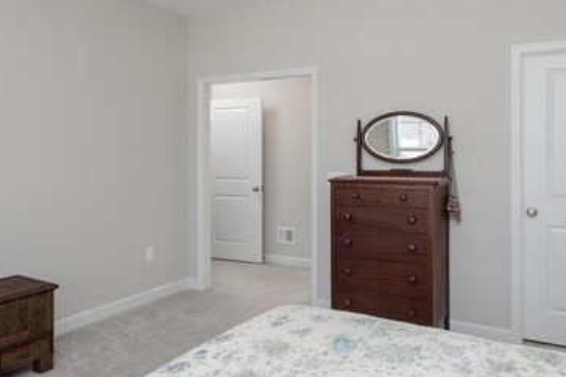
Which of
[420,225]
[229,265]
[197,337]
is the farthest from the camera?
[229,265]

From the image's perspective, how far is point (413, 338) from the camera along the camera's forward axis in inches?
73.5

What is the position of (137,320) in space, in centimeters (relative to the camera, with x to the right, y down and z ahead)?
(-112, 101, 394)

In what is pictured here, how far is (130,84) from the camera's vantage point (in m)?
4.07

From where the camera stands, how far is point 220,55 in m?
4.41

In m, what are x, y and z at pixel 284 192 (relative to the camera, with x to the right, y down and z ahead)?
(0.03, 0.03, 5.74)

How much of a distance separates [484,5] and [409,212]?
60.4 inches

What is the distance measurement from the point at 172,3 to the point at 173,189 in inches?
65.9

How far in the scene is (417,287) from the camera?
3.06m

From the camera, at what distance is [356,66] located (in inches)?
147

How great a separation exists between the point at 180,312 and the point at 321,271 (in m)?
1.20

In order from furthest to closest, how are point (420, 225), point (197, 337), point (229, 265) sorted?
point (229, 265), point (197, 337), point (420, 225)

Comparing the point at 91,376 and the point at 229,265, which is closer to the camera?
the point at 91,376

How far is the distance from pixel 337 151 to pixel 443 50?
112cm

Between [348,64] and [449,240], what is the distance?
154cm

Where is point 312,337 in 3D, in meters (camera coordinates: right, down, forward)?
(0.12, 0.56, 1.91)

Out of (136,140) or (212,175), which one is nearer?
(136,140)

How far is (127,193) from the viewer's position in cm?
415

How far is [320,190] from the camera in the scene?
3.98 m

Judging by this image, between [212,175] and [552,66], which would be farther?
[212,175]

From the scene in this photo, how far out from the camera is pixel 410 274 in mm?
3067

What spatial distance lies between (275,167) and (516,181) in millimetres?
3076

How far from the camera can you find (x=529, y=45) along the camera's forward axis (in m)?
3.06
